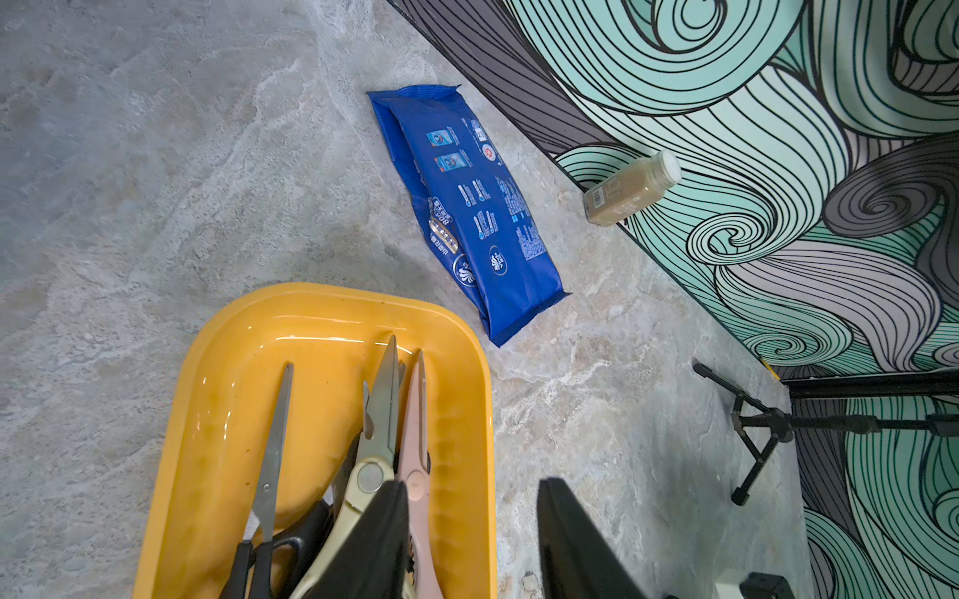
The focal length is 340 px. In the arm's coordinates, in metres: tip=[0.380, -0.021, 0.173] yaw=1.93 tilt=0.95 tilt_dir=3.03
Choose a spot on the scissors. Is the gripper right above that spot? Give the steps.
Scissors: pixel (371, 472)
Spot straight below the gripper: (346, 460)
Offset right in the image ≈ 0.011 m
Offset up in the image ≈ -0.006 m
Image right, in the arm's axes = (cos(yaw), sin(yaw)) = (cos(1.93), sin(1.93)) = (-0.352, 0.936)
Image up, in the arm's axes = (-sin(yaw), cos(yaw)) = (-0.936, -0.352)
Move = offset right · image right + offset up · image up = 0.011 · (-0.352, 0.936) + (-0.006) · (-0.936, -0.352) = (0.002, 0.012) m
Goal = tip + move = (0.380, -0.021) + (0.002, 0.012) = (0.382, -0.009) m
Length of the move = √(0.002² + 0.012²) = 0.012 m
Lined up (within 0.02 m)? 0.012 < 0.02, so yes
